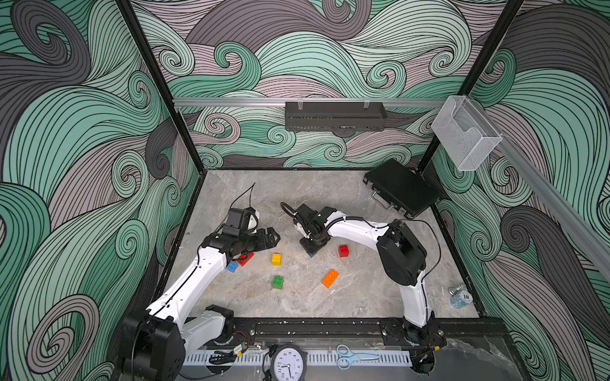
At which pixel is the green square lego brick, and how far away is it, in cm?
(277, 281), 82.2 cm
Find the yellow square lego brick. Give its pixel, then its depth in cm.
(276, 258), 88.0 cm
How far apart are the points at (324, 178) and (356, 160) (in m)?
0.210
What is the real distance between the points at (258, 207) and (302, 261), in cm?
33.0
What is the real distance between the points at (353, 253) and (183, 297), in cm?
66.4
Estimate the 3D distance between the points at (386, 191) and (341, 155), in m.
0.308
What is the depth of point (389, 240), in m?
0.514
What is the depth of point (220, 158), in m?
1.239
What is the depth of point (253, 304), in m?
0.813
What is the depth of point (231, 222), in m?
0.642
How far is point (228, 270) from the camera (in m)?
0.883
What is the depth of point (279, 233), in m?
0.992
